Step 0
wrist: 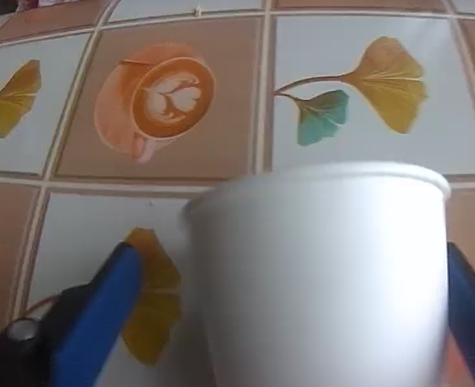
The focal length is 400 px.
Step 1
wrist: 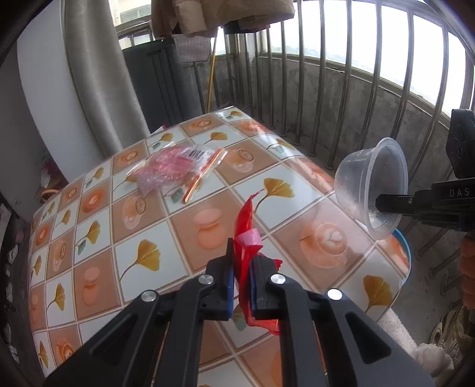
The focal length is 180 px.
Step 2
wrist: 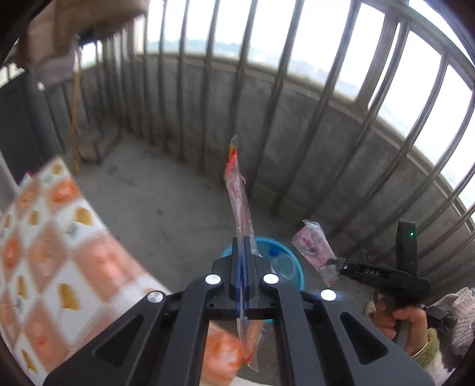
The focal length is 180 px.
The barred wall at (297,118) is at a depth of 59 centimeters.
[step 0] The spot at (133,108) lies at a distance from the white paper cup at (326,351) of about 14 centimeters.
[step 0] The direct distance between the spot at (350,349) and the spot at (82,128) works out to 15 centimeters.
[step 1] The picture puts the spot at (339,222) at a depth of 20 centimeters.
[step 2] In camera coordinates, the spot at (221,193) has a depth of 88 centimeters.
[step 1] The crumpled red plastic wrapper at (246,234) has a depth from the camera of 10 centimeters.
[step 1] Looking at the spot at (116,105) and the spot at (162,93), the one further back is the spot at (162,93).
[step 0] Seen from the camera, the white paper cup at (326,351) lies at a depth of 7 centimeters.
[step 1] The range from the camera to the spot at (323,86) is 72 centimeters.
